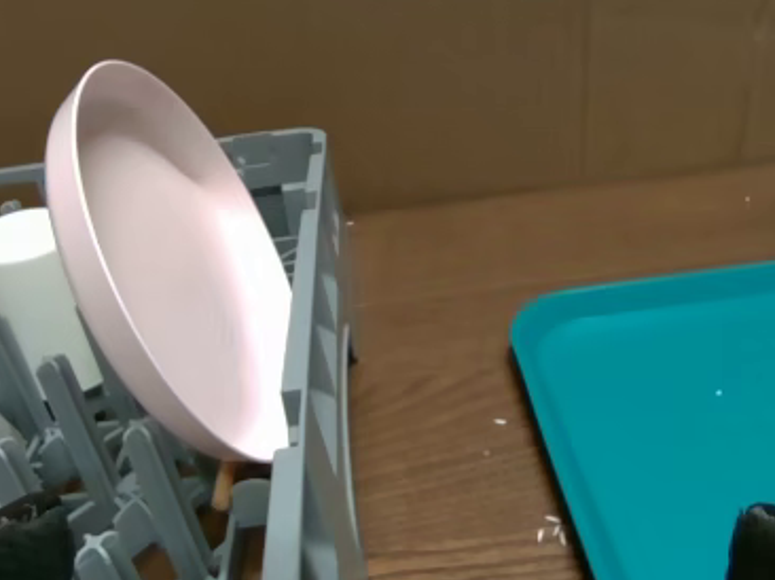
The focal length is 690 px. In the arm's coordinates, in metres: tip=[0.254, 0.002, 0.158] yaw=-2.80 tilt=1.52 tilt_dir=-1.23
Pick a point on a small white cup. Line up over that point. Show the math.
Small white cup: at (17, 278)
Going straight down, the gripper lands: below the picture
Offset right in the picture ≈ -0.195 m
Offset up in the picture ≈ 0.227 m
Picture right, in the arm's axes = (cos(yaw), sin(yaw)) = (cos(-2.80), sin(-2.80)) = (-0.942, -0.335)
Picture up, in the arm's axes = (-sin(yaw), cos(yaw)) = (0.335, -0.942)
Move = offset right × picture right + offset up × picture up = -0.195 × (-0.942, -0.335) + 0.227 × (0.335, -0.942) = (0.260, -0.149) m
New position = tip + move = (0.254, 0.002) + (0.260, -0.149) = (0.514, -0.147) m
Length of the move = √(0.260² + (-0.149)²) = 0.300 m
Lined up before moving (within 0.02 m)? 0.300 ≥ 0.02, so no
